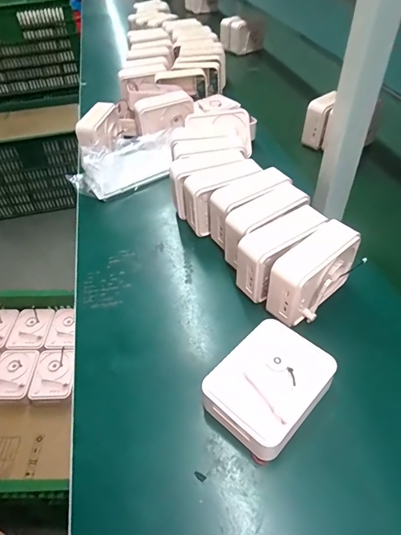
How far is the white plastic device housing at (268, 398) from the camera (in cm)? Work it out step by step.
Endpoints: (301, 336), (228, 431)
Physical span ≈ 13.2 cm
Apparent span = √((301 - 228)² + (431 - 336)²) = 120 px
Focal length ≈ 370 px
Depth = focal length · physical span / apparent span = 370 · 13.2 / 120 = 40.7 cm
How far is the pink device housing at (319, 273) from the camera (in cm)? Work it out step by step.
Endpoints: (348, 226), (273, 315)
Physical span ≈ 15.1 cm
Apparent span = √((348 - 273)² + (315 - 226)²) = 116 px
Depth = focal length · physical span / apparent span = 370 · 15.1 / 116 = 48.2 cm
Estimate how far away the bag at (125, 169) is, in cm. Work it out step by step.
Endpoints: (66, 177), (171, 153)
Physical span ≈ 21.5 cm
Apparent span = √((171 - 66)² + (177 - 153)²) = 108 px
Depth = focal length · physical span / apparent span = 370 · 21.5 / 108 = 73.7 cm
